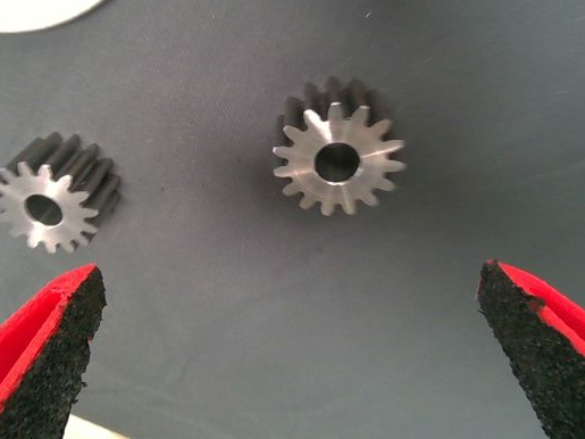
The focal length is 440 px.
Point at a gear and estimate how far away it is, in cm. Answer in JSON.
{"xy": [55, 195], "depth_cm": 16.0}
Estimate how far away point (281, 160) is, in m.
0.148
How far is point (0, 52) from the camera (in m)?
0.158
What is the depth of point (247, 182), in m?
0.178
